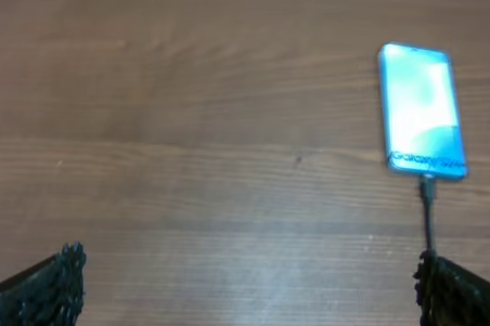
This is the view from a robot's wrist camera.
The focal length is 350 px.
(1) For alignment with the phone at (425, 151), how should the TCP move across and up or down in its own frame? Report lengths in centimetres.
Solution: right: 16.4 centimetres, down: 8.0 centimetres
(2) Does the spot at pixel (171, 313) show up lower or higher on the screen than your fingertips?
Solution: lower
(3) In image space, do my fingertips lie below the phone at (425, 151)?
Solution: yes
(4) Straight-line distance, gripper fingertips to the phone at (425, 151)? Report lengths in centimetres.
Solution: approximately 29.3 centimetres
